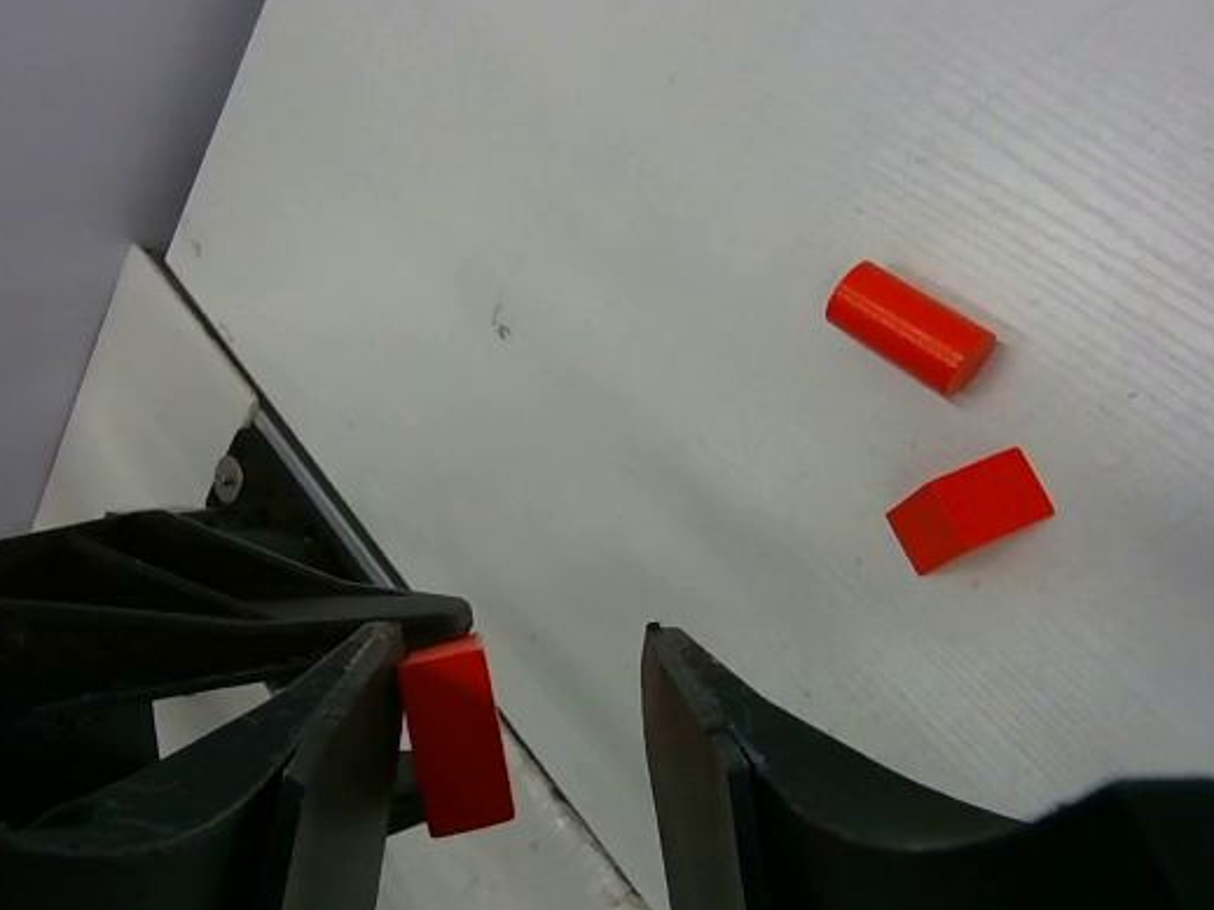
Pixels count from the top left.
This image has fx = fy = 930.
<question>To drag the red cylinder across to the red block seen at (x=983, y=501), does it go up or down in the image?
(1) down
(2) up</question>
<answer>1</answer>
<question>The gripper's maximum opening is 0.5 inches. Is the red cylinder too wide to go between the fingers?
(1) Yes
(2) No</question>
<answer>1</answer>
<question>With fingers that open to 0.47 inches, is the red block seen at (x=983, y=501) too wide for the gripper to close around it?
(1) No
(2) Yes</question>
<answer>2</answer>
